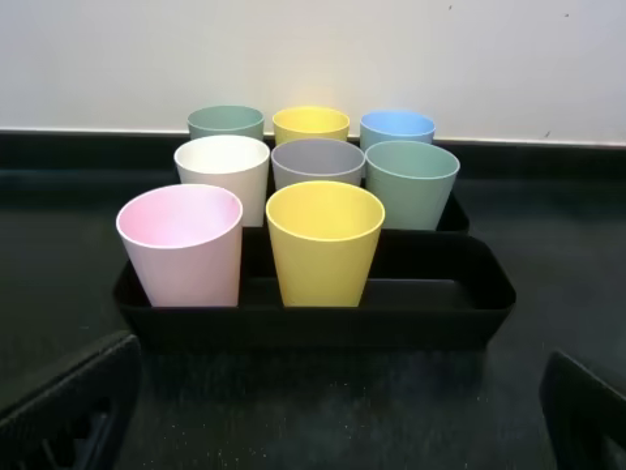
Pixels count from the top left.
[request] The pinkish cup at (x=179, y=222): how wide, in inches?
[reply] Approximately 3 in.
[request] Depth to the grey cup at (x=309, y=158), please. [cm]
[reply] 38 cm from the camera.
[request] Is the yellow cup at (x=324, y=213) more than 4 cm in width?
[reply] Yes.
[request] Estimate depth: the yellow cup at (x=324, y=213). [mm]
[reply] About 305 mm.
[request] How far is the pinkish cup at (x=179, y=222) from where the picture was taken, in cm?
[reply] The pinkish cup at (x=179, y=222) sits about 30 cm away.
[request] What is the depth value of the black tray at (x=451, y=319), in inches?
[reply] Close to 11 in.
